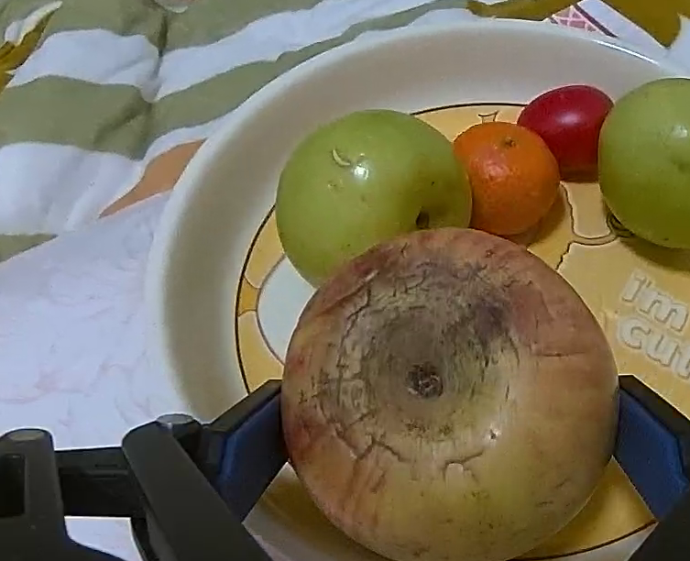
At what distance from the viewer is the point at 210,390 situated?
17.8 centimetres

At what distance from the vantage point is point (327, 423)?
0.417 feet

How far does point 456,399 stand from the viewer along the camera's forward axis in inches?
4.67

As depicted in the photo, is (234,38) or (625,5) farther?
(234,38)

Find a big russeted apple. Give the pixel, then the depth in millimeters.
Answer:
(447, 394), 119 millimeters

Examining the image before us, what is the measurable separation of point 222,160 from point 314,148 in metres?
0.043

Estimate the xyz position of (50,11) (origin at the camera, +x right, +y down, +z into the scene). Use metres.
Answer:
(-0.332, -0.283, 0.660)

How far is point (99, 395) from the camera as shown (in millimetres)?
206

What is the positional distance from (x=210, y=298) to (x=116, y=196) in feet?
1.119

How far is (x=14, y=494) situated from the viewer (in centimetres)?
9.2

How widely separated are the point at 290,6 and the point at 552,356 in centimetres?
59.4

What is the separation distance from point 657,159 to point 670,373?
6.2cm

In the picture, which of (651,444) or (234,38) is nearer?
(651,444)

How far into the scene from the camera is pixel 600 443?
4.67 inches

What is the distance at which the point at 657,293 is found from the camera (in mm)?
196

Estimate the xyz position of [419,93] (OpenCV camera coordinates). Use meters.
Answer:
(0.026, -0.068, 0.243)

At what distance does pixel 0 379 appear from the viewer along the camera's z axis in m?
0.213

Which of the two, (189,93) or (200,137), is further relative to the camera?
(189,93)
